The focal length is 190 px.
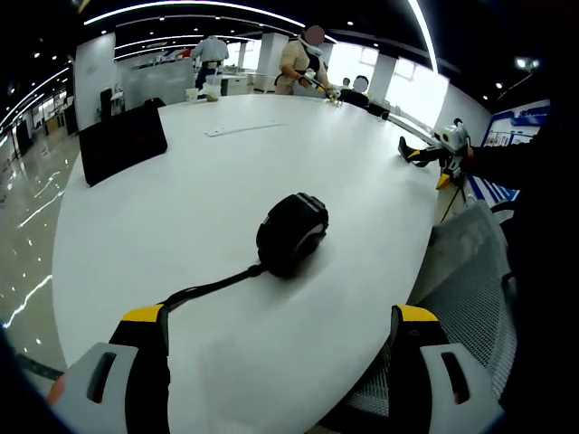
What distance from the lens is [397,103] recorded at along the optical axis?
12.194ft

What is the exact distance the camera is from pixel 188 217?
0.26m

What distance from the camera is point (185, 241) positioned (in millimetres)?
232

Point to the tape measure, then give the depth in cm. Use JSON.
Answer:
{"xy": [291, 232], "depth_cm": 18.1}

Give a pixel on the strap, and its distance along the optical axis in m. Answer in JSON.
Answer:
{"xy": [209, 287], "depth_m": 0.191}

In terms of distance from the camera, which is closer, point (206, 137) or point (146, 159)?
point (146, 159)

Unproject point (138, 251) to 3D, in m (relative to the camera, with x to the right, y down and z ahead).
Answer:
(-0.198, 0.045, 0.201)

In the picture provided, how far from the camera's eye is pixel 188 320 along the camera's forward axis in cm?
16.2

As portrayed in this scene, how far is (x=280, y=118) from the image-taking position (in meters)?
0.69

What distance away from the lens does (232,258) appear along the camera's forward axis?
0.23 metres

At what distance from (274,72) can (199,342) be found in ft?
20.42

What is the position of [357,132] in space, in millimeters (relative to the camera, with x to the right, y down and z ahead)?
(346, -410, 794)

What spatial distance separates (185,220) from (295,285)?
0.596ft

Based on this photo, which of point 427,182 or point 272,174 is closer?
point 272,174

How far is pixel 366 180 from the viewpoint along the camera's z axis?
45.0cm

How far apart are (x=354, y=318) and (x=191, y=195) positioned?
0.31 meters

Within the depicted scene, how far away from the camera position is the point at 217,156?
399 millimetres

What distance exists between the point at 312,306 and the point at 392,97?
5628 mm

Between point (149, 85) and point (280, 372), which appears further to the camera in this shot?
point (149, 85)
